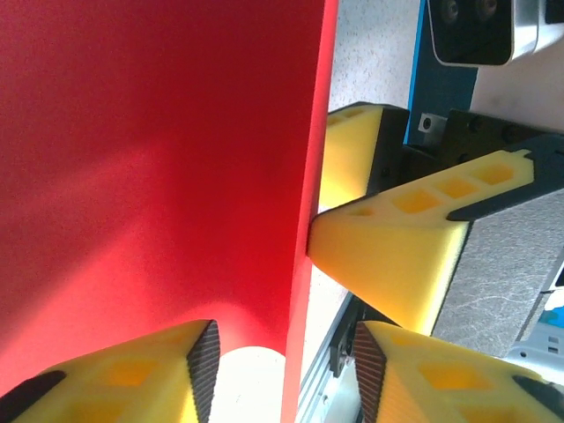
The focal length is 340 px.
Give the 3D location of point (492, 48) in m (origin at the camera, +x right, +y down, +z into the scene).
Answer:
(0.077, -0.059, 0.124)

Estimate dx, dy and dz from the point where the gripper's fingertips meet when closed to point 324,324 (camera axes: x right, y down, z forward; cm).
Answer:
(4.3, 8.3, 26.1)

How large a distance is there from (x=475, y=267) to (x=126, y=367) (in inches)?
3.27

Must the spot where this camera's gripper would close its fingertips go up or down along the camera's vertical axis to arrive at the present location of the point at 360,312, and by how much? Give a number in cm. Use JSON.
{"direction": "down", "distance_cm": 9.8}

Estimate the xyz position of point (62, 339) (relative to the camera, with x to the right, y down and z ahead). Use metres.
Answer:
(-0.063, 0.037, 0.097)

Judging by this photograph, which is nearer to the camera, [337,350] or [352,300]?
[337,350]

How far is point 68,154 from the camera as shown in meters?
0.088

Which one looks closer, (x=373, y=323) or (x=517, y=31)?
(x=373, y=323)

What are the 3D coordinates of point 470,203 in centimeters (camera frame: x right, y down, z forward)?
(4.7, -0.2, 8.5)

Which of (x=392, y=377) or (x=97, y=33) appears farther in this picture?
(x=97, y=33)

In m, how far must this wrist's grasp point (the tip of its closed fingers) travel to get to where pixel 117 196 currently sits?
0.064

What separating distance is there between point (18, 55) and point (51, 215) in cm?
3.8

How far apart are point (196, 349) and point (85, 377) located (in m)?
0.021

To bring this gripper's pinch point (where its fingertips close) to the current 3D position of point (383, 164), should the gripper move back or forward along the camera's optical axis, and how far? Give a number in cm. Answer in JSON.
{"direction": "forward", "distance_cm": 8.1}

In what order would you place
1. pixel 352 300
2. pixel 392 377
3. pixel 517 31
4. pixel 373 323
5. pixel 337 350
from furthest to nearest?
pixel 352 300 → pixel 337 350 → pixel 517 31 → pixel 373 323 → pixel 392 377

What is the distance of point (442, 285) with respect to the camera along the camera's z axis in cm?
8.6

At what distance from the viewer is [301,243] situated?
0.109 meters

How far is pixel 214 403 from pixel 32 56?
17.7 cm

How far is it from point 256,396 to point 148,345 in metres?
0.188

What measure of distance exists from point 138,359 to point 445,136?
0.146m

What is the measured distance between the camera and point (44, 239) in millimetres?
87

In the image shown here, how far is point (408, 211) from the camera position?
9.0 cm

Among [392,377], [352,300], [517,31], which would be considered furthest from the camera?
[352,300]

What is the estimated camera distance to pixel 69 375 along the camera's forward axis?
6.2 cm

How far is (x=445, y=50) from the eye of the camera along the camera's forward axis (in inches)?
5.65

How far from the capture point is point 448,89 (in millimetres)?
568

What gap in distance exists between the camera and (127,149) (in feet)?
0.332
